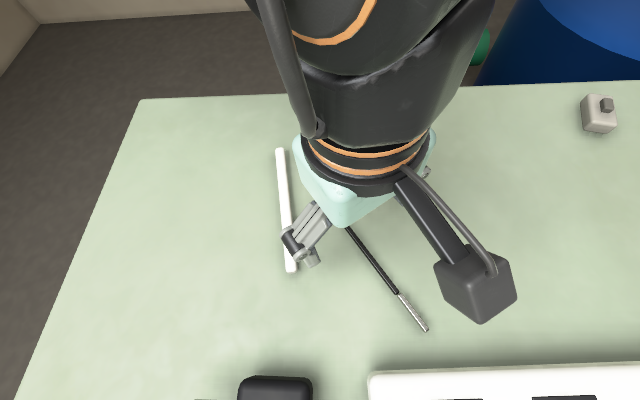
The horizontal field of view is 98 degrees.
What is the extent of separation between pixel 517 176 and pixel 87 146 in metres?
1.77

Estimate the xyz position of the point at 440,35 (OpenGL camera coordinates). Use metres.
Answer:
(0.031, 0.042, -0.072)

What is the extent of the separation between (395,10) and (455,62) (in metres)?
0.04

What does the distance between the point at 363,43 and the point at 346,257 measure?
0.25m

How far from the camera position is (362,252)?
299mm

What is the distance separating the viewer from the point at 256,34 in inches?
66.79

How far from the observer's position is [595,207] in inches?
11.94

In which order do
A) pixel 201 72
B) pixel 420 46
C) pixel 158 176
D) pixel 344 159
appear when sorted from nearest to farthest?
pixel 420 46 → pixel 344 159 → pixel 158 176 → pixel 201 72

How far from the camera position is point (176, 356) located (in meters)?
0.27

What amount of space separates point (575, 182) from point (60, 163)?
188.0 cm

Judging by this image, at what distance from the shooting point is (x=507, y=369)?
222 mm

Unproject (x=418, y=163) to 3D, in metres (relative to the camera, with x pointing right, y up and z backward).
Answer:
(0.049, 0.018, -0.141)

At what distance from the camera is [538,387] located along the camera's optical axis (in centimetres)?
21.1

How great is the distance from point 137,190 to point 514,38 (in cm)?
118.2

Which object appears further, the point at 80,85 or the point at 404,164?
the point at 80,85

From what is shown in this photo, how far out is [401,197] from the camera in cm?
14.0

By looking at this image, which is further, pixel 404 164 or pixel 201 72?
pixel 201 72

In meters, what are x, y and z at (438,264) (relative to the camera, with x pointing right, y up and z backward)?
(0.056, -0.031, -0.134)

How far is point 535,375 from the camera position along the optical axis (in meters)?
0.21

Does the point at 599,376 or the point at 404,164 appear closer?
the point at 404,164

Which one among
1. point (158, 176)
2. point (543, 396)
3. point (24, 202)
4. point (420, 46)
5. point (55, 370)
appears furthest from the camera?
point (24, 202)

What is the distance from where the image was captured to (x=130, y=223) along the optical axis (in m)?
0.34

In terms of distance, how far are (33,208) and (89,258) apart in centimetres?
139.0
